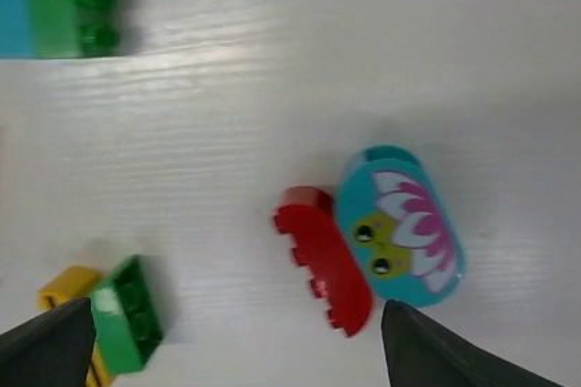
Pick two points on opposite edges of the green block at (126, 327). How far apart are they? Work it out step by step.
Real size ≈ 4.7 cm
Edges: (110, 276), (140, 370)
Size in the image = √((140 − 110)² + (370 − 276)²) = 99 px
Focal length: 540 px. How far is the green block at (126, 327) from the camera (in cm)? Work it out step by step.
Distance from the camera = focal length × real size / size in the image = 540 × 4.7 / 99 = 25.6 cm
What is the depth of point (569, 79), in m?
0.208
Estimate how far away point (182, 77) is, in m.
0.233
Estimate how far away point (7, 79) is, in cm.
24.6
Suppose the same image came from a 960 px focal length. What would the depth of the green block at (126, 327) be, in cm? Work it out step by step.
Distance from the camera = focal length × real size / size in the image = 960 × 4.7 / 99 = 45.6 cm
